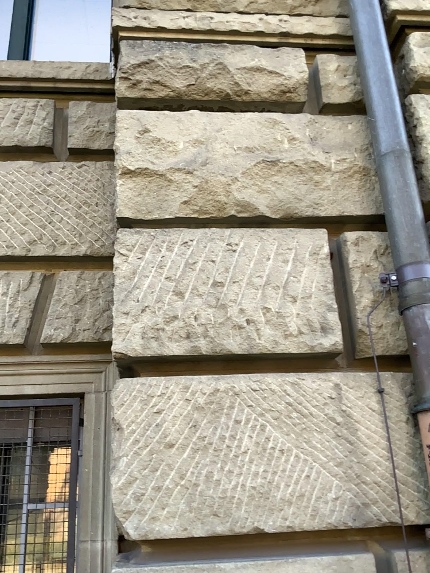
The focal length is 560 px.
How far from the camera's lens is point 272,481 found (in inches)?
63.7

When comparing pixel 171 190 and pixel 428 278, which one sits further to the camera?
pixel 171 190

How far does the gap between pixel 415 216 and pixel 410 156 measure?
27 cm

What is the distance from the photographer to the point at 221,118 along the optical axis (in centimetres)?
209

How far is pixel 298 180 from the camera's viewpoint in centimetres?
203

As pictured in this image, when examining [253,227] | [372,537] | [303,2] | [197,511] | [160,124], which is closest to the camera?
[197,511]

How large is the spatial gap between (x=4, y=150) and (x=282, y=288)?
54.0 inches

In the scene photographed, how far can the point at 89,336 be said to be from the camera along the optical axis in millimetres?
2134

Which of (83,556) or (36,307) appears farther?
(36,307)

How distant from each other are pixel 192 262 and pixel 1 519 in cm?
127

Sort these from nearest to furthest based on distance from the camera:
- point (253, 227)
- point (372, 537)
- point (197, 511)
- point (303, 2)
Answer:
point (197, 511) → point (372, 537) → point (253, 227) → point (303, 2)

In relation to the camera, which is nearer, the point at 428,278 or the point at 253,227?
the point at 428,278

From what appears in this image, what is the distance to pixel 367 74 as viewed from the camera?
208cm

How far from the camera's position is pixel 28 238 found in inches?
87.6

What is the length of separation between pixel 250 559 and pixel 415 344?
2.57ft

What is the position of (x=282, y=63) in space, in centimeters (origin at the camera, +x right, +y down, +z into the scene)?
(26, -87, 219)

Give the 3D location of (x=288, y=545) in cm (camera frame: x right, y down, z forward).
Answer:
(21, 76, 166)

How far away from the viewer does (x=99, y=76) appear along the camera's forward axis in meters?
2.52

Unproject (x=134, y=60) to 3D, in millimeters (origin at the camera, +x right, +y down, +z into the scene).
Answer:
(-307, -859, 2115)

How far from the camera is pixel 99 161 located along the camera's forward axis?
7.89 ft

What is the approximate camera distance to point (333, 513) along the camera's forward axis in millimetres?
1610

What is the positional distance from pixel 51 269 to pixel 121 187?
477mm

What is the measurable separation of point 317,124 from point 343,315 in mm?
769
